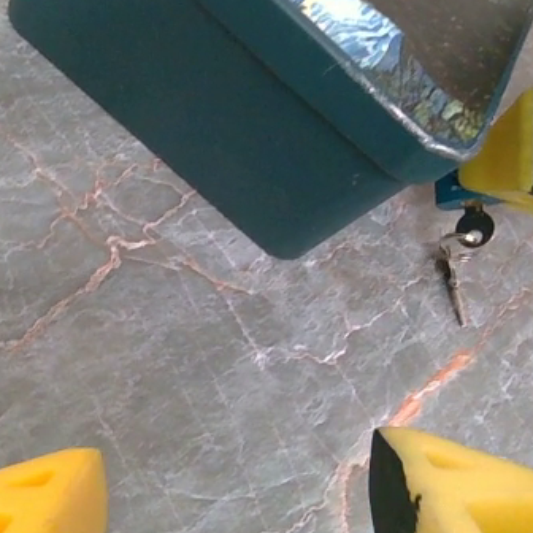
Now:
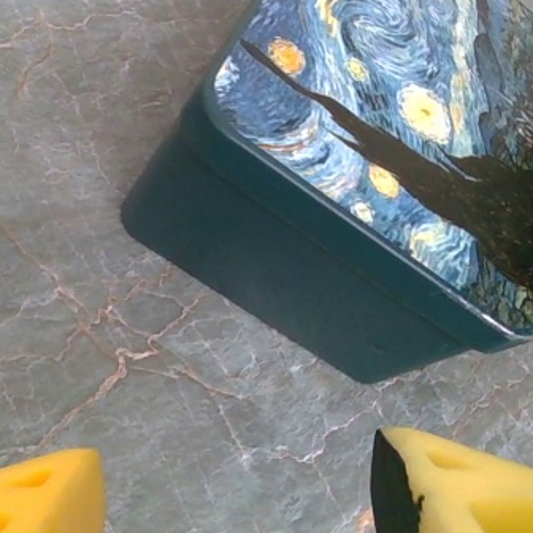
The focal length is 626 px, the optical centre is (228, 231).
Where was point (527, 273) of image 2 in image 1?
moved
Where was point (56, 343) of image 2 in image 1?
[37, 229]
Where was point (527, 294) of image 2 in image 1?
moved
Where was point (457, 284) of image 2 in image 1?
moved
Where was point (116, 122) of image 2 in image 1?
out of view
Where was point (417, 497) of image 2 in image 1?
on the gripper
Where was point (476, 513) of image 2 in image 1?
on the gripper
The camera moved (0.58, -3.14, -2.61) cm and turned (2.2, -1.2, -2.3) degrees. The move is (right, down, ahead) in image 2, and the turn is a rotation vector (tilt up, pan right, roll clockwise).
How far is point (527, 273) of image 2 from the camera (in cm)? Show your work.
Match in image 1: it moved, so can't triangulate
Estimated depth: about 19.8 cm
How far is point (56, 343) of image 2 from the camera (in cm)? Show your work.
Match in image 1: (37, 229)
Lens distortion: small
Corrected for the turn = (37, 229) rotated by (-2.2, 1.2, 2.3) degrees = (51, 246)
Parallax in y = 246 - 343 = -97 px
Pixels from centre = 246 - 231 = 15 px
Depth = (focal length * move down - pixels from centre * move ahead) / parallax = (626 * (-3.14) - 15 * (-2.61)) / (-97) = (-1965.64 - (-39.15)) / (-97) = -1926.49 / (-97) = 19.9 cm
